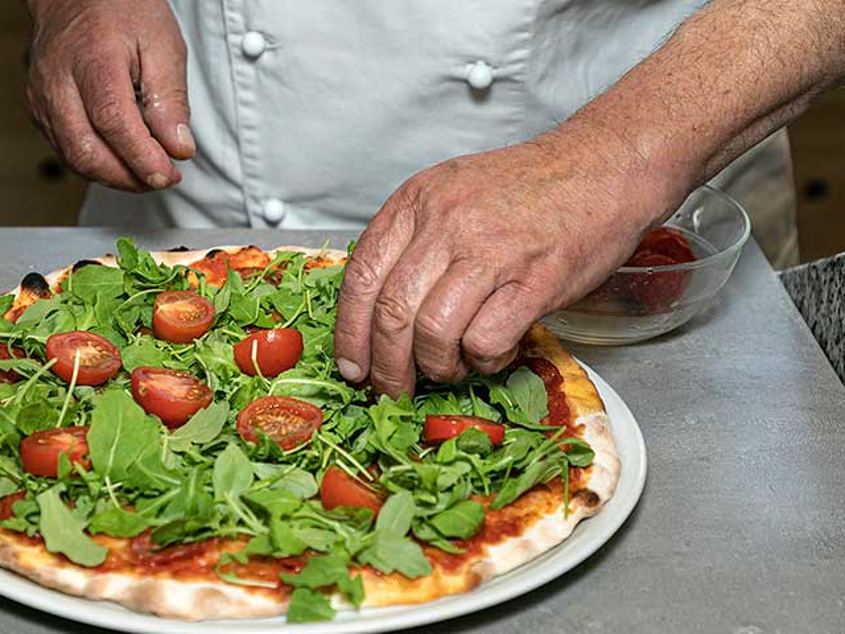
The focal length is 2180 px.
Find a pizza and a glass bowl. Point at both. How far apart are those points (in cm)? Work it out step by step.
Pizza: pixel (234, 445), depth ~ 90.1 cm
Glass bowl: pixel (663, 285), depth ~ 105.4 cm
Offset across the image ~ 21.0 cm
Depth offset = 105.4 - 90.1 = 15.3 cm
Total distance = sqrt(offset across the image**2 + depth offset**2) = sqrt(21.0**2 + 15.3**2) = 26.0 cm
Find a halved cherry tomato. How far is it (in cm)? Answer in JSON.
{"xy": [279, 420], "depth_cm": 94.2}
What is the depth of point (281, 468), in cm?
91.3
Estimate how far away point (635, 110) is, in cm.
99.6
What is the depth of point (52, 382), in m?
0.99
